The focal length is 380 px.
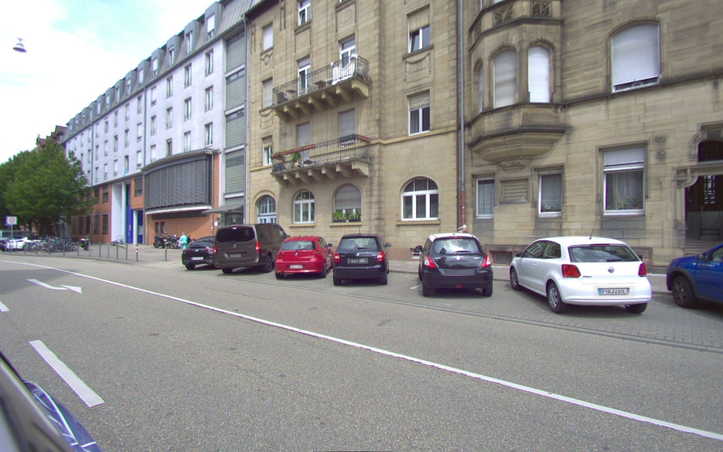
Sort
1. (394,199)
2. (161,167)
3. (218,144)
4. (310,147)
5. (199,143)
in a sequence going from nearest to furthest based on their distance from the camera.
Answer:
(394,199)
(310,147)
(218,144)
(199,143)
(161,167)

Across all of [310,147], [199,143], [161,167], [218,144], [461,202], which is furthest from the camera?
[161,167]

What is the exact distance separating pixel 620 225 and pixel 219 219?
24065mm

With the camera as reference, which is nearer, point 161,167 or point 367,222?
point 367,222

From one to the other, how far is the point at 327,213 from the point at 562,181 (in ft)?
35.5

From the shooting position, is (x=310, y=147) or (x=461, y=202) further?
(x=310, y=147)

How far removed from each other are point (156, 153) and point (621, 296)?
125 ft

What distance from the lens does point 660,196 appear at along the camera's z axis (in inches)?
429

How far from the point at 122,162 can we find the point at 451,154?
4006 cm

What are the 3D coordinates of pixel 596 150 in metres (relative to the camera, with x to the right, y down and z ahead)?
(7.68, -2.29, 12.01)

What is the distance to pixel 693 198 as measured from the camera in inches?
495

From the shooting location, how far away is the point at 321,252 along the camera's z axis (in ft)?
41.6

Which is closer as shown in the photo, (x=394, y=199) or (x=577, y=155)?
(x=577, y=155)

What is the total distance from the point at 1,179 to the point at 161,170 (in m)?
42.6

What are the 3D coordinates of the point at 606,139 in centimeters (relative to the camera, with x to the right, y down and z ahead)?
(786, -259, 1180)

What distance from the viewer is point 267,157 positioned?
24710 millimetres

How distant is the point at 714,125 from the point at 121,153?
4805 cm

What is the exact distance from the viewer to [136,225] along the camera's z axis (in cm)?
3967

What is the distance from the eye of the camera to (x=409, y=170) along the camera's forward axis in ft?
54.5

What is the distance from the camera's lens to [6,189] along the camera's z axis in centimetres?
5595

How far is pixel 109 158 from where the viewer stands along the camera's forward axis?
146 feet

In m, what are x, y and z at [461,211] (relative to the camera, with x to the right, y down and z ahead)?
(4.19, -0.50, 14.96)

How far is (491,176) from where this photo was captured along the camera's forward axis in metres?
14.4
